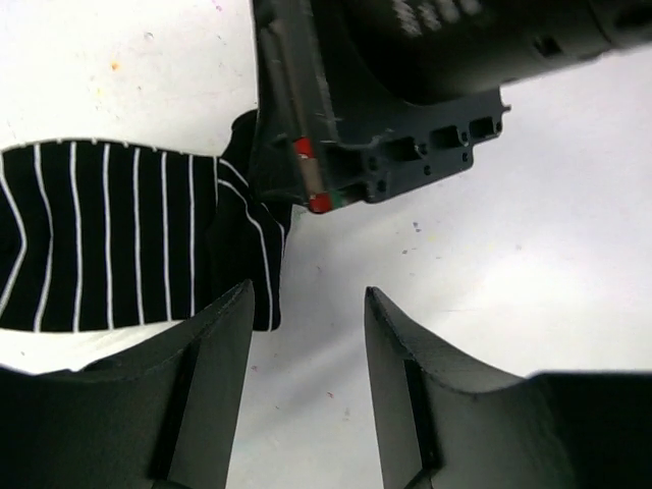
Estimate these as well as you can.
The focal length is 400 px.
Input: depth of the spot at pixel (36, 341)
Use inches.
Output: roughly 7 inches
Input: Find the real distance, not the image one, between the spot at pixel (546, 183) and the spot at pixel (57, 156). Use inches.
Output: roughly 11 inches
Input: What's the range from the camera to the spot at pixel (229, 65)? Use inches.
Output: roughly 8 inches
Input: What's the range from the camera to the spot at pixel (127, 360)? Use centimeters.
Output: roughly 8 centimeters
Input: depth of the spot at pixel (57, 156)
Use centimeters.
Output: roughly 17 centimeters
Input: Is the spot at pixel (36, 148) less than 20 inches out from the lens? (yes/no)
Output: yes
